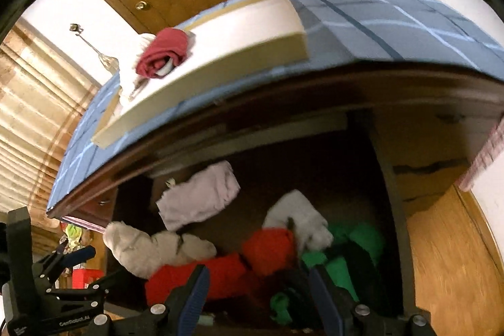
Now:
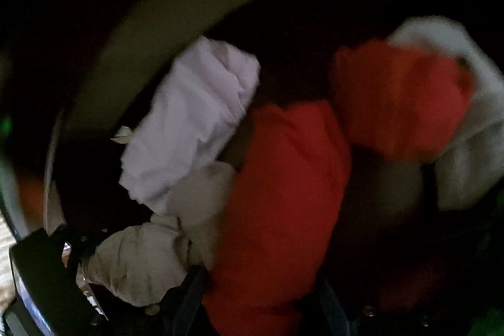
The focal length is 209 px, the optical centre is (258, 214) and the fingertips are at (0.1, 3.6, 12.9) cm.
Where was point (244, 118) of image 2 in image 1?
[223, 209]
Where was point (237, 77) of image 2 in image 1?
[227, 191]
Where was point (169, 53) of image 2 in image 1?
[210, 158]
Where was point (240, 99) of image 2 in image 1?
[224, 202]
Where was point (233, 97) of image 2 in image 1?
[221, 199]
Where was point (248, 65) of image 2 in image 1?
[234, 187]
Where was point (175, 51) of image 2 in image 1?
[212, 159]
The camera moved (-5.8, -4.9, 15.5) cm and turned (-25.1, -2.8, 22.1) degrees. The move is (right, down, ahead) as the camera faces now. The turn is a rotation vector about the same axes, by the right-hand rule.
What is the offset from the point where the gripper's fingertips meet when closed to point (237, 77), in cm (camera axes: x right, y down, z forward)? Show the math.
Same point in image 1: (227, 191)
Lens distortion: too large to triangulate
Estimated depth ≈ 12.3 cm
Right of the camera ≈ -1.4 cm
Down from the camera ≈ -9.6 cm
Offset = (right, down, depth) - fingertips = (-1.4, -9.6, 12.3) - (0.1, 3.6, 12.9) = (-1.5, -13.2, -0.6) cm
Between the fingers? no
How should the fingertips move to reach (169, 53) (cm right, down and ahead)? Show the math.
Same point in image 1: (210, 158)
Lens distortion: too large to triangulate
Estimated depth ≈ 12.7 cm
Right of the camera ≈ -7.6 cm
Down from the camera ≈ -13.9 cm
Offset = (right, down, depth) - fingertips = (-7.6, -13.9, 12.7) - (0.1, 3.6, 12.9) = (-7.7, -17.5, -0.2) cm
Between the fingers? no
